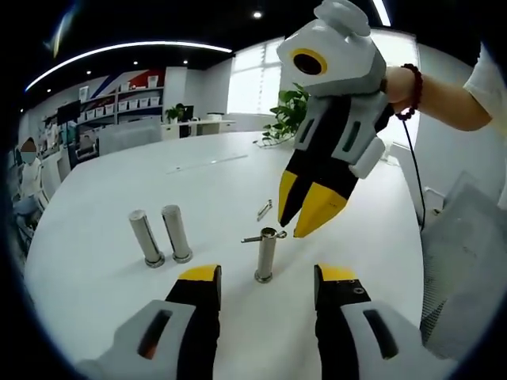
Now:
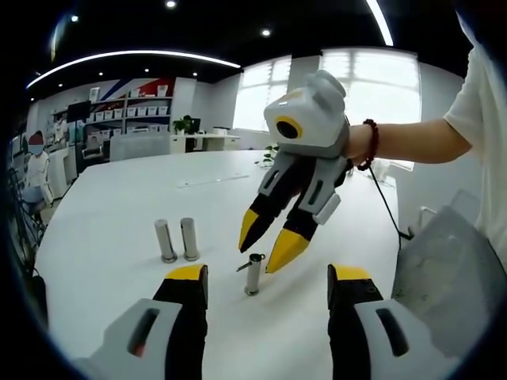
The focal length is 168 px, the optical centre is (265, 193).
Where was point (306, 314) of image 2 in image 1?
hidden
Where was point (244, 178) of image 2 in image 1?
[242, 158]
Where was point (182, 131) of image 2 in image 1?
[175, 119]
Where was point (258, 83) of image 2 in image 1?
[251, 66]
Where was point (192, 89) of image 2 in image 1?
[184, 77]
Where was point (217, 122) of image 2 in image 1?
[211, 108]
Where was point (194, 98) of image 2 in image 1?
[186, 86]
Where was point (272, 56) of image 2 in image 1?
[265, 39]
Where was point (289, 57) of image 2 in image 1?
[282, 38]
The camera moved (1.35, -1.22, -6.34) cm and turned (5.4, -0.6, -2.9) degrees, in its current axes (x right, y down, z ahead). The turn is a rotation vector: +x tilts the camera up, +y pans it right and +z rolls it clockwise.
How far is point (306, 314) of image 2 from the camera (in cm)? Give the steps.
Match in image 1: hidden, so can't triangulate
Estimated depth ≈ 16.1 cm
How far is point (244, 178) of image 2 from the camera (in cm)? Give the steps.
Match in image 1: (242, 158)
Lens distortion: small
With the camera's turn undone = (242, 158) rotated by (-5.4, 0.6, 2.9) degrees = (245, 173)
Disparity in y = 173 − 178 = -5 px, too small to triangulate
Estimated depth ≈ 63.5 cm
